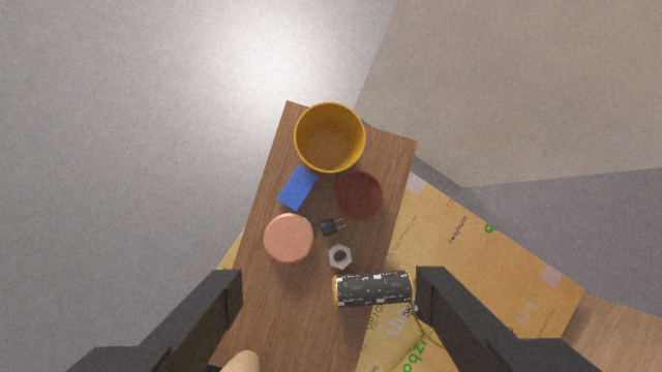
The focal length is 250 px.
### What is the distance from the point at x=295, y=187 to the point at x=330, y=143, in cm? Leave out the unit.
11.2

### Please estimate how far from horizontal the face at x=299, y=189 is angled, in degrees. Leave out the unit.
0

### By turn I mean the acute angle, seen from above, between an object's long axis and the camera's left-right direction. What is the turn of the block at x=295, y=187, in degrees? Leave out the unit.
58

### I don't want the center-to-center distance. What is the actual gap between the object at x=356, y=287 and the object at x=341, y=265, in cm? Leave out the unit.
0.8

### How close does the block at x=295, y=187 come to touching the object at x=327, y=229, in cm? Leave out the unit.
4.5

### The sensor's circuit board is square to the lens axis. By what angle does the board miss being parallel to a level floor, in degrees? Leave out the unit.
6

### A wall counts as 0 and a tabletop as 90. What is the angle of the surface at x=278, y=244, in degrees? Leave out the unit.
90

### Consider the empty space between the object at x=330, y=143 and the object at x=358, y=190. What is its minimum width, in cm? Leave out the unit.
1.5

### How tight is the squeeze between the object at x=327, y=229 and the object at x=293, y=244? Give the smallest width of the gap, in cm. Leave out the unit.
1.5

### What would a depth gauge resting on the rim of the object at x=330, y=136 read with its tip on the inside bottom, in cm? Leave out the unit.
8.4

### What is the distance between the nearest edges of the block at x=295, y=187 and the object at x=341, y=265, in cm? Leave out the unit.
9.2

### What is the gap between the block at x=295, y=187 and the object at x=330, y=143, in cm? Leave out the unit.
0.8

